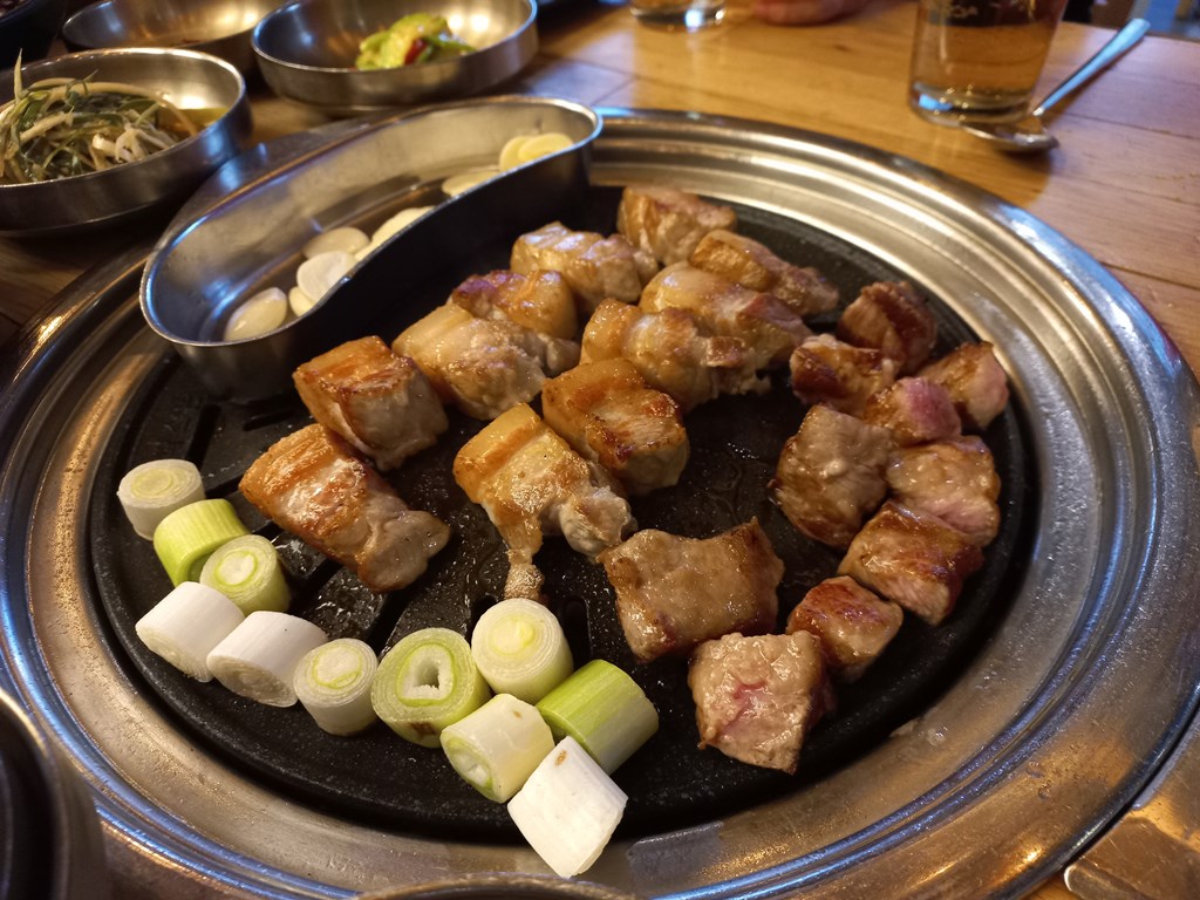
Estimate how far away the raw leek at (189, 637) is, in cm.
23.9
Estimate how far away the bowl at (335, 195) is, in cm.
39.5
